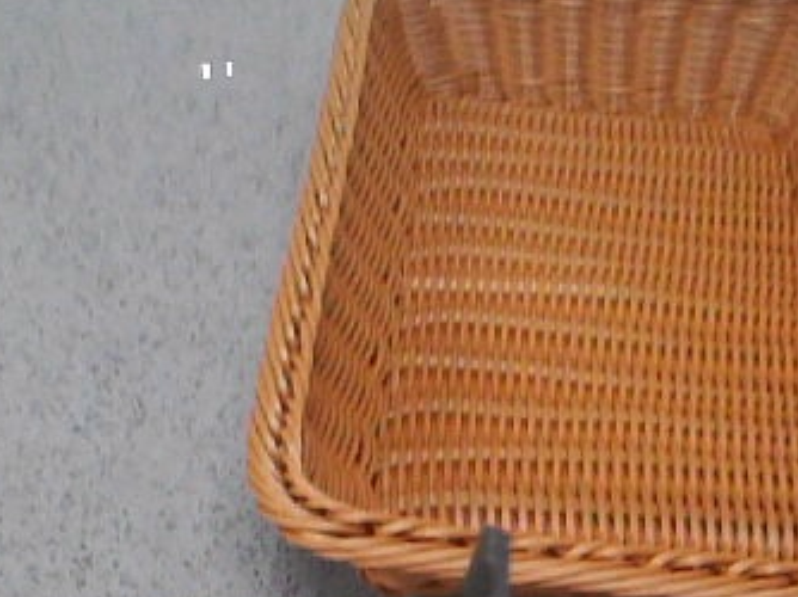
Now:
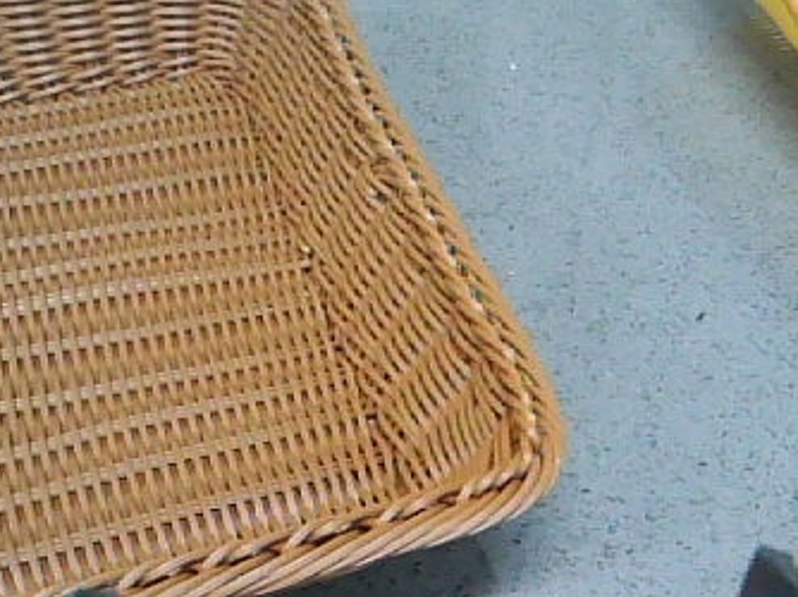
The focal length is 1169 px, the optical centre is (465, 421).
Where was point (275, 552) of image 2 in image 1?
[793, 581]
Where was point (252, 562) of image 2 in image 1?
[770, 582]
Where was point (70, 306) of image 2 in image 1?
[603, 299]
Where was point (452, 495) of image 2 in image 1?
out of view
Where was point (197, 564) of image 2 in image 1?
[721, 564]
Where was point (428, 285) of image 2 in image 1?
out of view
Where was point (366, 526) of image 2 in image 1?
out of view
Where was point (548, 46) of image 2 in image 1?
out of view
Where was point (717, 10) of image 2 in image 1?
out of view
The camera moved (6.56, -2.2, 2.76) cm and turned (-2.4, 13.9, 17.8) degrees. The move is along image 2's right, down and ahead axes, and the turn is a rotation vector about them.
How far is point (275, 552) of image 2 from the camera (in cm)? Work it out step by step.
In image 1: (793, 581)
Lens distortion: small
Without the rotation = (793, 581) rotated by (2.4, -13.9, -17.8) degrees = (529, 466)
Parallax in x = 529 - 275 = 254 px
Pixels from centre = 529 - 465 = 64 px
Depth = (focal length * move right - pixels from centre * move ahead) / parallax = (1169 * 6.56 - 64 * 2.76) / 254 = (7668.64 - 176.64) / 254 = 7492 / 254 = 29.5 cm
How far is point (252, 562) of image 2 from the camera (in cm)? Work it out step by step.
In image 1: (770, 582)
Lens distortion: small
Without the rotation = (770, 582) rotated by (2.4, -13.9, -17.8) degrees = (509, 474)
Parallax in x = 509 - 252 = 257 px
Pixels from centre = 509 - 465 = 44 px
Depth = (focal length * move right - pixels from centre * move ahead) / parallax = (1169 * 6.56 - 44 * 2.76) / 257 = (7668.64 - 121.44) / 257 = 7547.2 / 257 = 29.4 cm
